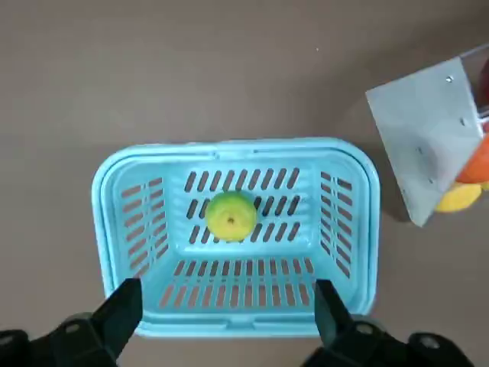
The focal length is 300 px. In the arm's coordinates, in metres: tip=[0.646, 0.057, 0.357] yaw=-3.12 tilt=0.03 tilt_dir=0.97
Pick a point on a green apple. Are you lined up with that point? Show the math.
Green apple: pixel (231, 216)
Spot straight below the gripper: (248, 186)
Error right in the picture ≈ -0.024 m
Error up in the picture ≈ -0.036 m
Picture right, in the arm's axes = (cos(yaw), sin(yaw)) = (cos(-3.12), sin(-3.12)) = (-1.000, -0.022)
Picture up, in the arm's axes = (-sin(yaw), cos(yaw)) = (0.022, -1.000)
Move = error right * picture right + error up * picture up = -0.024 * (-1.000, -0.022) + (-0.036) * (0.022, -1.000) = (0.023, 0.037) m
Goal = tip + move = (0.646, 0.057) + (0.023, 0.037) = (0.669, 0.094) m
Length of the move = sqrt(0.023^2 + 0.037^2) = 0.044 m
Lined up (within 0.02 m)? 0.044 >= 0.02, so no
